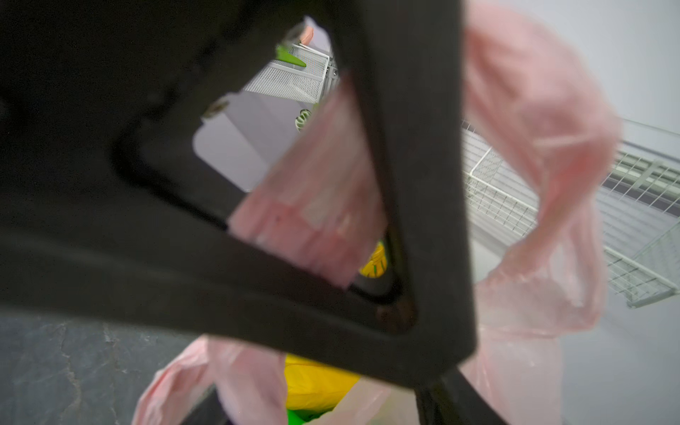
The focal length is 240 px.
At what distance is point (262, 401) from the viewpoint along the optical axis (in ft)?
0.199

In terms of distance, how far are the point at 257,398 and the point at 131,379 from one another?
366mm

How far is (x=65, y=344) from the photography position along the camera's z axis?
0.990 feet

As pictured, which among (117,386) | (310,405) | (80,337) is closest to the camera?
(310,405)

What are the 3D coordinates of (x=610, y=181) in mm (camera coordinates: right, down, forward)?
(389, -34, 344)

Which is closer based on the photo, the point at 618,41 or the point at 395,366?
the point at 395,366

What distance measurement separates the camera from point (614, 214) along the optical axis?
0.350 m

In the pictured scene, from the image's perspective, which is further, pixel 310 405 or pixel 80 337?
pixel 80 337

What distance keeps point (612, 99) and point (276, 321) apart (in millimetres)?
520

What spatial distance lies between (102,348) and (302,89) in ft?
1.766

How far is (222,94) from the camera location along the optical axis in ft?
0.133

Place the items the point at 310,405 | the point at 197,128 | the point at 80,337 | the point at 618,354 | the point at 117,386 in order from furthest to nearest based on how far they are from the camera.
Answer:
the point at 618,354, the point at 80,337, the point at 117,386, the point at 310,405, the point at 197,128

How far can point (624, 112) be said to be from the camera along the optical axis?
331mm

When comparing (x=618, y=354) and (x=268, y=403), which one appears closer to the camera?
(x=268, y=403)

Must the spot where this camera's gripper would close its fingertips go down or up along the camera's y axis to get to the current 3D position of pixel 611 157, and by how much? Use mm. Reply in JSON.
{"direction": "up", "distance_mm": 61}

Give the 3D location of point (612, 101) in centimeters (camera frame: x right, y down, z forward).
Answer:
(38.4, -13.9, 33.7)

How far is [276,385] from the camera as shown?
0.063 m

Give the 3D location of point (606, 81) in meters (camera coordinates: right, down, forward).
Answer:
(0.379, -0.167, 0.340)

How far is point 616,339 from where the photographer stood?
366mm

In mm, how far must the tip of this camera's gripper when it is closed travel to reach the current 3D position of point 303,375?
196

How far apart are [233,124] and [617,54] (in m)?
0.730

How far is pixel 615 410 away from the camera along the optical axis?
0.371m

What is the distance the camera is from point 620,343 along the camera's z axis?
0.363 m

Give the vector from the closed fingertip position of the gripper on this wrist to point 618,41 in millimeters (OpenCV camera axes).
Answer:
(384, -264, 234)

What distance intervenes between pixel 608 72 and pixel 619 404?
0.467 metres

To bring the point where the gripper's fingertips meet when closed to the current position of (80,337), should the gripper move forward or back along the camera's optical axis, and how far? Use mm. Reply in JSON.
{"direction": "forward", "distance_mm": 216}

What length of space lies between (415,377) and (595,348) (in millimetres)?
544
